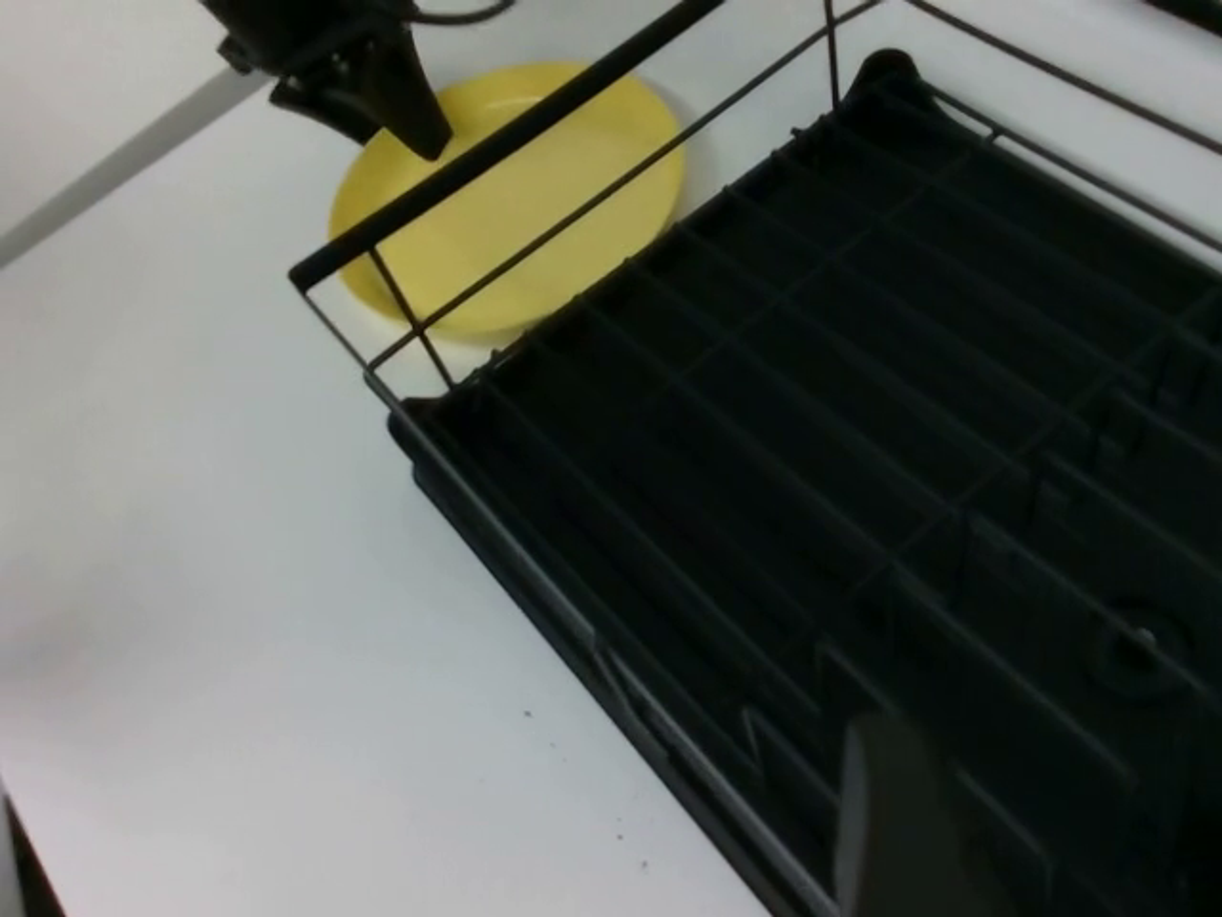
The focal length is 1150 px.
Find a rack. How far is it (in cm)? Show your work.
Location: (875, 447)
Edges: (607, 711), (1196, 227)
Apparent size = √((1196 - 607)² + (711 - 227)²) = 762 px
True size ≈ 31.4 cm
Distance = focal length × true size / apparent size = 1150 × 31.4 / 762 = 47.4 cm
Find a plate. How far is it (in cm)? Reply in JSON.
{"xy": [527, 191], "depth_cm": 59.5}
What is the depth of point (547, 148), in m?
0.609
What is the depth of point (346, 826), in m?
0.447
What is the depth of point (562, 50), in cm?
64.9
